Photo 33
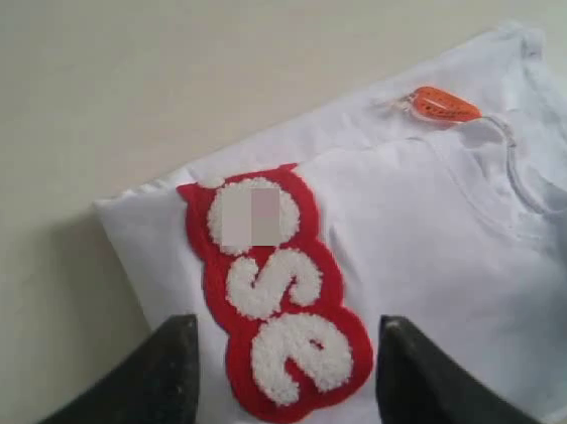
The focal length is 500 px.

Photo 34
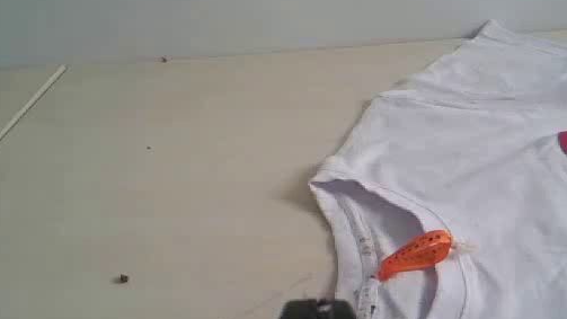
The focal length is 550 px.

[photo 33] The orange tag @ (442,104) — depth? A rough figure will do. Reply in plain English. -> It's roughly 36 cm from the lens.
